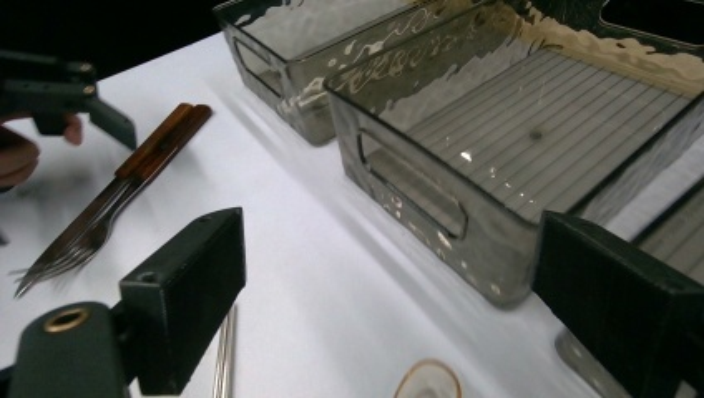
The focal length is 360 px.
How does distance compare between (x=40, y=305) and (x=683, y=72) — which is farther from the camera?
(x=683, y=72)

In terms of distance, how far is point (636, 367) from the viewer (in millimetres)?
64

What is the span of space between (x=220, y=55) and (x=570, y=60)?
377 millimetres

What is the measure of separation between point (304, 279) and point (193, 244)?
5.86 inches

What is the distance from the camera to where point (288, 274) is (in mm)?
222

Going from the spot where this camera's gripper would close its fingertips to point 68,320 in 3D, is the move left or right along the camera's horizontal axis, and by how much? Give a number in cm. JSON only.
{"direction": "left", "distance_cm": 5.5}

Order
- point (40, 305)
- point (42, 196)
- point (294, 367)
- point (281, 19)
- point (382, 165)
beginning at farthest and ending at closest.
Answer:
point (281, 19) > point (42, 196) > point (40, 305) > point (382, 165) > point (294, 367)

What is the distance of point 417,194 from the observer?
20.2 cm

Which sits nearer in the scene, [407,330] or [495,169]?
[407,330]

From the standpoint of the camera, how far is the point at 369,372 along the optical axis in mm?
179

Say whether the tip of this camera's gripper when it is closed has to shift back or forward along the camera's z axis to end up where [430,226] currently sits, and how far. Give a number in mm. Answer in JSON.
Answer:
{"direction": "forward", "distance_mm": 88}

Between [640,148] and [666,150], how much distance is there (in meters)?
0.054

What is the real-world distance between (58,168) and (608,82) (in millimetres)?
490

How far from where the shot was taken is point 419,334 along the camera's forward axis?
0.187m

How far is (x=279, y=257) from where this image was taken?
23.1cm

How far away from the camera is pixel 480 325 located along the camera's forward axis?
0.185 m

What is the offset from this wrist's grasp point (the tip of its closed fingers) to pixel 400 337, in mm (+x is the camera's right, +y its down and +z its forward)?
(17, 63, 75)

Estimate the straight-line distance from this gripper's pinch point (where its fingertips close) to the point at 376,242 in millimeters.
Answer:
117

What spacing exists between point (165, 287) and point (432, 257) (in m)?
0.174

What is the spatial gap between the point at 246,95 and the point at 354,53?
15.1cm

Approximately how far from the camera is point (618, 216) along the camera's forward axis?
0.706 feet

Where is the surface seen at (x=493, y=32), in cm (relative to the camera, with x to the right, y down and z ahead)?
(11.6, -13.6, 29.0)

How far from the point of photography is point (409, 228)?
22.6 cm

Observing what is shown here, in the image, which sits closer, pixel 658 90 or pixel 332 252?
pixel 332 252

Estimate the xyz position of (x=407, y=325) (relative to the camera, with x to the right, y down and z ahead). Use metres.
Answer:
(0.030, 0.067, 0.191)

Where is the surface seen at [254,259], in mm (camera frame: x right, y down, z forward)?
(-62, 38, 233)

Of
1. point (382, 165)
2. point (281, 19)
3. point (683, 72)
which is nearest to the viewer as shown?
point (382, 165)
